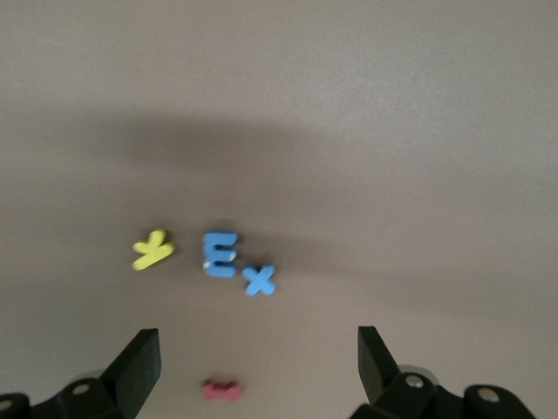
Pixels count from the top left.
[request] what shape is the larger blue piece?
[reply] a capital letter E
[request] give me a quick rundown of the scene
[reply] A few small colourful pieces lie on a plain greyish-beige surface: a yellow one, two blue ones and a pinkish-red one. Two black gripper fingers come in from the bottom corners, and soft shadows fall across the surface.
[request] How far into the scene is pixel x=521, y=216, counting from the camera, in inches?
[reply] About 10.1 inches.
[request] How far is the blue letters @ x=214, y=255 from where the picture was taken, in inches?
[reply] About 10.4 inches.
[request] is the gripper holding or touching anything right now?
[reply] No, the fingers are open and nothing is held between them.
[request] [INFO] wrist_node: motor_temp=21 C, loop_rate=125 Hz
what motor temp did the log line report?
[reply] 21 C
